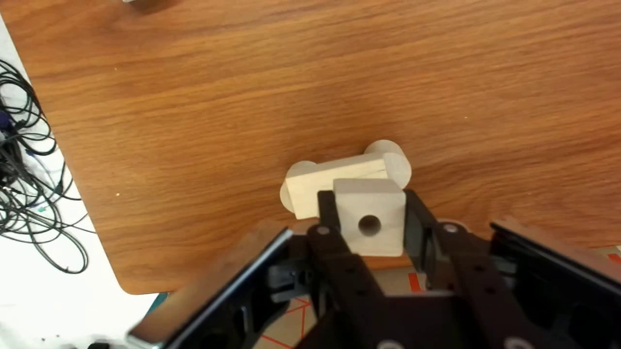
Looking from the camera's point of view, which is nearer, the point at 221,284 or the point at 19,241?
the point at 221,284

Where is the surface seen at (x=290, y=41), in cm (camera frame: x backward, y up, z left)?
(-22.9, 8.6, 1.3)

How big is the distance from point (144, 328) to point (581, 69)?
10.39 inches

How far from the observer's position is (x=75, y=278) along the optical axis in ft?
4.254

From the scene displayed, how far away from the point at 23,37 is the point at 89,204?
0.421 feet

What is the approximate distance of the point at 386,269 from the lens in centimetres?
28.1

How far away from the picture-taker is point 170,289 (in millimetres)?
308

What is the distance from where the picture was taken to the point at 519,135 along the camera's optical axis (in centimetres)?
23.4

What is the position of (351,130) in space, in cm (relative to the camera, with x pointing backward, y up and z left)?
(-24.5, 3.1, -2.8)

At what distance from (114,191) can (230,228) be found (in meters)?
0.096

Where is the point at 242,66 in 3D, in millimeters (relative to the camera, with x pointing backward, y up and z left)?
(-238, 73, 46)

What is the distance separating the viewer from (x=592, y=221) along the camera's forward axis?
0.249 metres

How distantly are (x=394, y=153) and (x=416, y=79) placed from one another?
5.3cm

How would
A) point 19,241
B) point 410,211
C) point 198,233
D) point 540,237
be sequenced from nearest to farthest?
point 540,237
point 410,211
point 198,233
point 19,241

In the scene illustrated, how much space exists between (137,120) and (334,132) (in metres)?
0.143

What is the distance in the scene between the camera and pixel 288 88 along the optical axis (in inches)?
9.43

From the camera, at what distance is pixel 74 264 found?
4.167 feet

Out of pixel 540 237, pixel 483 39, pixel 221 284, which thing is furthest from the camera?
pixel 483 39

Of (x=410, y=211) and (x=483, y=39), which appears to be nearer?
(x=410, y=211)

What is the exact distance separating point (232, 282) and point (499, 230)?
93mm

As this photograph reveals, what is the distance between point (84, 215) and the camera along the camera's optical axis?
118.8 cm

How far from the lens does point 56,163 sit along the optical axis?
112.4 cm
